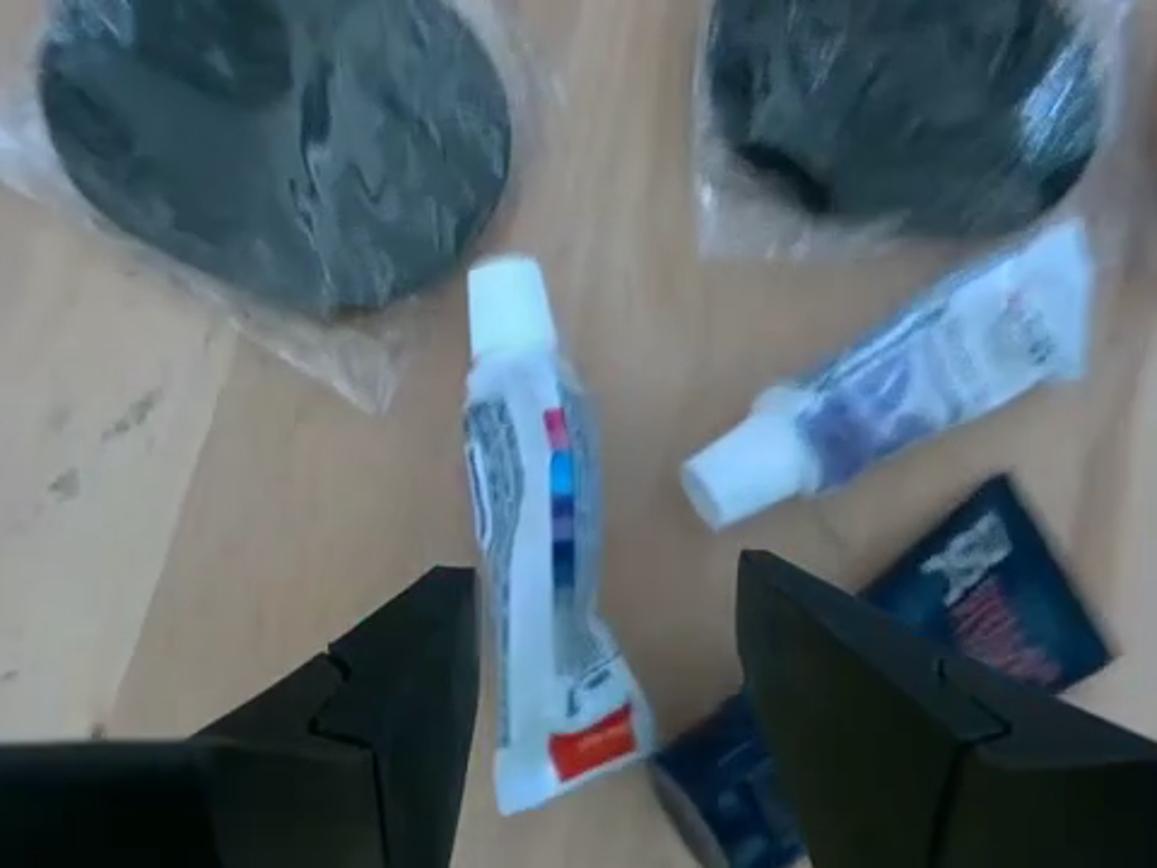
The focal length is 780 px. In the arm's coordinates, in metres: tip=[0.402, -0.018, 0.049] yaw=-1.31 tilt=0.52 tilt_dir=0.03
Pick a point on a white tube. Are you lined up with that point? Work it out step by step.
White tube: pixel (989, 338)
Spot straight below the gripper: (568, 576)
Gap right in the image ≈ 0.088 m
Gap up in the image ≈ 0.048 m
Image right, in the arm's axes = (cos(yaw), sin(yaw)) = (cos(-1.31), sin(-1.31)) = (0.258, -0.966)
Image up, in the arm's axes = (-sin(yaw), cos(yaw)) = (0.966, 0.258)
Move = gap right × image right + gap up × image up = 0.088 × (0.258, -0.966) + 0.048 × (0.966, 0.258) = (0.069, -0.073) m
New position = tip + move = (0.402, -0.018) + (0.069, -0.073) = (0.471, -0.091) m
Distance to move = √(0.069² + (-0.073)²) = 0.100 m
Lined up (within 0.02 m)? 0.100 ≥ 0.02, so no
